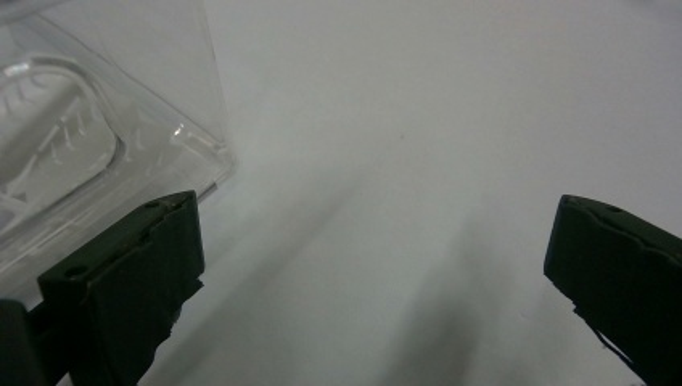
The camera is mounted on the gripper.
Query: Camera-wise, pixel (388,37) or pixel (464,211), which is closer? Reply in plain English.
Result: That's pixel (464,211).
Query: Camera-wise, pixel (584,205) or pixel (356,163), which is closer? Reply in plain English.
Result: That's pixel (584,205).
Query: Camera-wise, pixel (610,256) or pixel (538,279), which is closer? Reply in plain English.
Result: That's pixel (610,256).
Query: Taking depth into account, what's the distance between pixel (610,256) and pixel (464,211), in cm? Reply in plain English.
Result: I get 6.9 cm.
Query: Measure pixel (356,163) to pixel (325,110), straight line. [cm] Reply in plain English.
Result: That's roughly 3.2 cm.
